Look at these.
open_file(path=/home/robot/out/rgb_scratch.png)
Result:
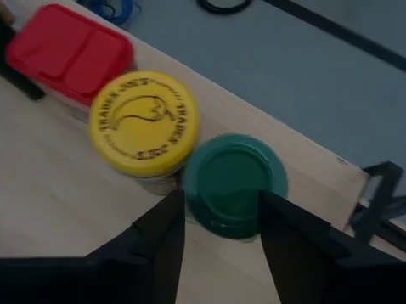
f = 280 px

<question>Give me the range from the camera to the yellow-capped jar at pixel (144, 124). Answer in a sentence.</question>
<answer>It's about 11.8 cm away.</answer>
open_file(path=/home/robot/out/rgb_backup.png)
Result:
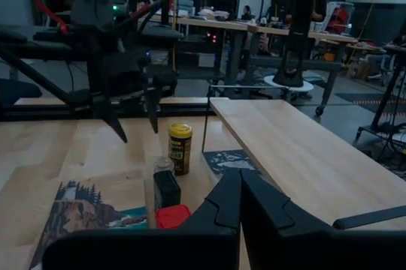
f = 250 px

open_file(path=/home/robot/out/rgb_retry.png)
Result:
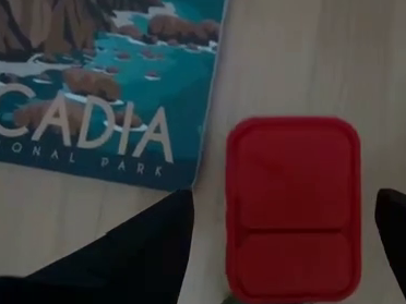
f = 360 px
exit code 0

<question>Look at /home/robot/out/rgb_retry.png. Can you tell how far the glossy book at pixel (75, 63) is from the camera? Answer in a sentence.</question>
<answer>Its depth is about 18.9 cm.</answer>
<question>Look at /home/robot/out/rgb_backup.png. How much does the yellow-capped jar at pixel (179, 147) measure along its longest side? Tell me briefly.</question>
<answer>Best guess, 11.6 cm.</answer>
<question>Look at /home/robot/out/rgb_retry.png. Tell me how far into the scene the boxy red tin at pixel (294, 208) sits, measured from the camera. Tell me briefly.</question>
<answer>Maybe 12.1 cm.</answer>
